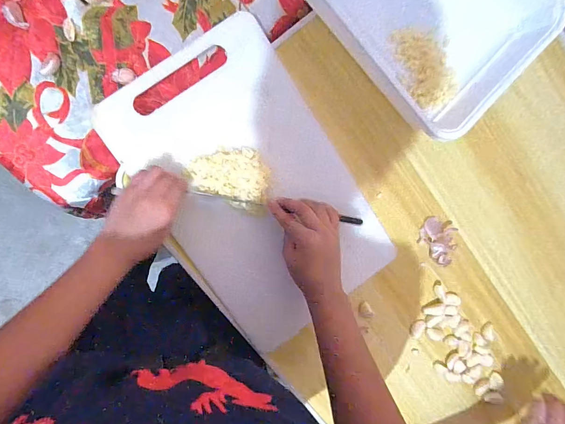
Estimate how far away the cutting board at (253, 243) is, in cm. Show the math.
Edge pixels: (139, 76), (305, 327)
Actual size ≈ 37.3 cm
Size in the image = √((305 - 139)² + (327 - 76)²) = 301 px
Focal length ≈ 340 px
Depth = focal length · actual size / size in the image = 340 · 37.3 / 301 = 42.1 cm
